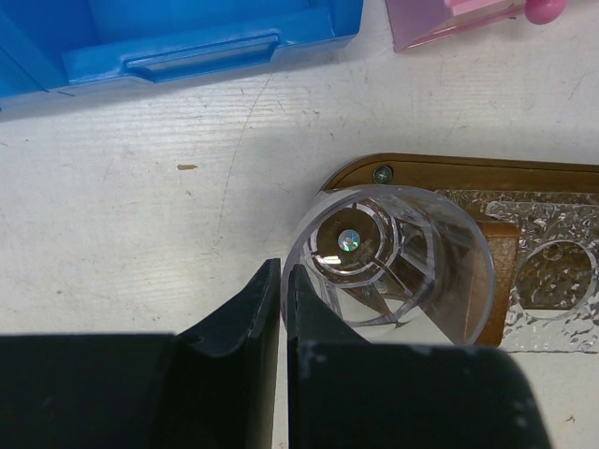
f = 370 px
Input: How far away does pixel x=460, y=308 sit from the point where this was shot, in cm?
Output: Close to 16.4 centimetres.
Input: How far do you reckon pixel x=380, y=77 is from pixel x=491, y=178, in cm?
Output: Best guess: 9.5 centimetres.
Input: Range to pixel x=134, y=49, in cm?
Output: That's 16.9 centimetres.
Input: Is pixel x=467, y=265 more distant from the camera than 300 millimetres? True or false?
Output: false
